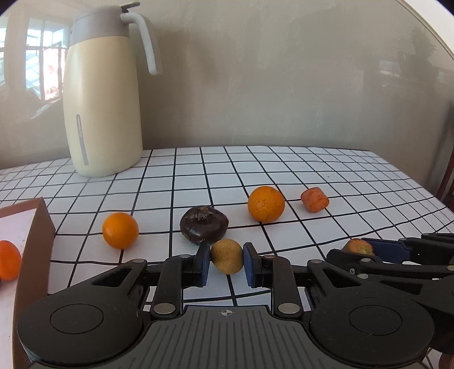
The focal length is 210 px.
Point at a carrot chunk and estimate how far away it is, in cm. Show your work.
Location: (315, 199)
Endpoints: (308, 188), (321, 210)
Apparent span = √((321 − 308)² + (210 − 188)²) = 26 px
Actual span ≈ 3.0 cm
Distance = focal length × actual span ÷ apparent span = 210 × 3.0 ÷ 26 = 24.2 cm
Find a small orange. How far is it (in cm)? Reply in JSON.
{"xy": [120, 230], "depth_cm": 16.4}
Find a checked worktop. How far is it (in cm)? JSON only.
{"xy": [340, 176], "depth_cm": 34.1}
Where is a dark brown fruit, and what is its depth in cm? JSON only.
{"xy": [204, 228], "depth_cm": 18.1}
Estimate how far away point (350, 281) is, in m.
0.072
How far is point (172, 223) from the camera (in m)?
0.218
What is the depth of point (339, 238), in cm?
20.8
